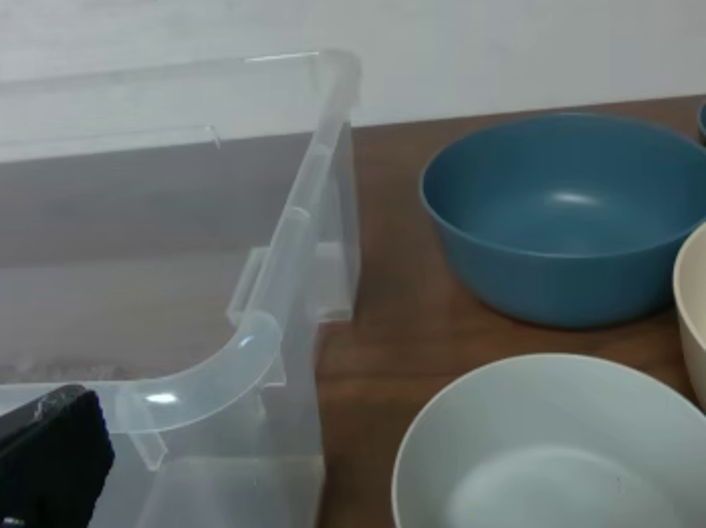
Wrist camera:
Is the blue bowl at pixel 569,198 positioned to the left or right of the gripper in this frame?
right
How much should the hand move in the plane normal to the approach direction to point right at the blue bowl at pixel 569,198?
right: 107 mm and down: 108 mm
